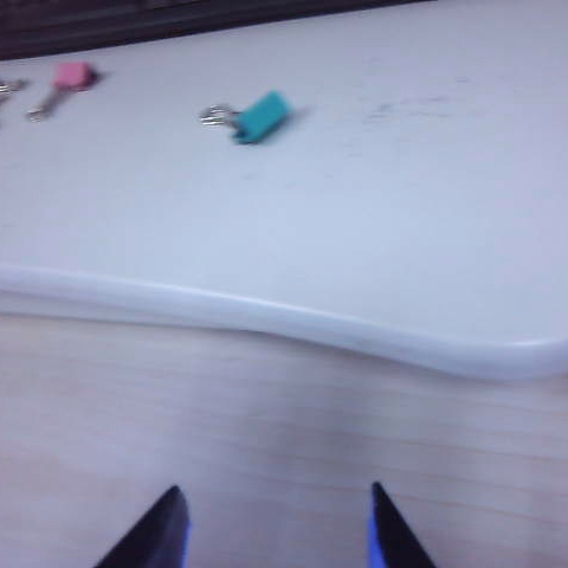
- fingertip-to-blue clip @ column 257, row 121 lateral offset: Left 28 millimetres
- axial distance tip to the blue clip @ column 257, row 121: 180 millimetres
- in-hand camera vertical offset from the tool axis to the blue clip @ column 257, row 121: Up 17 millimetres
